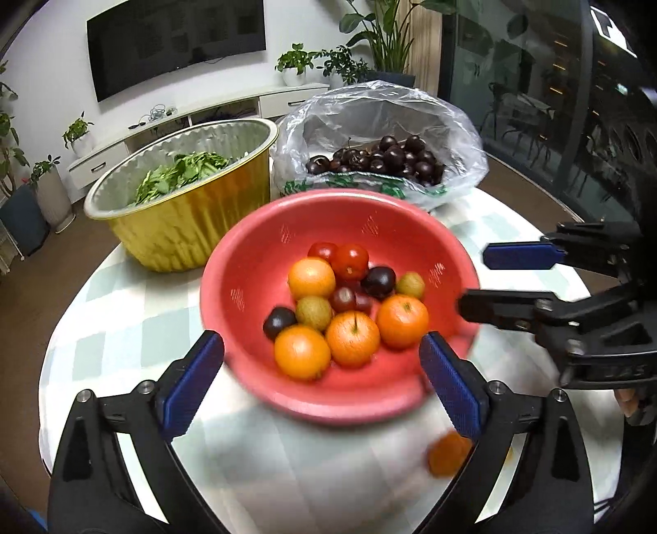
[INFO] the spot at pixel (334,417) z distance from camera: 103 mm.
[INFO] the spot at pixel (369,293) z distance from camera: 204 mm.
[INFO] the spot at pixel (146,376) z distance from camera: 159 mm.
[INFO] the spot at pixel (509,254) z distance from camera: 128 mm.
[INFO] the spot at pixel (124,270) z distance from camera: 242 mm.
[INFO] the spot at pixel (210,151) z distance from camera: 330 mm.
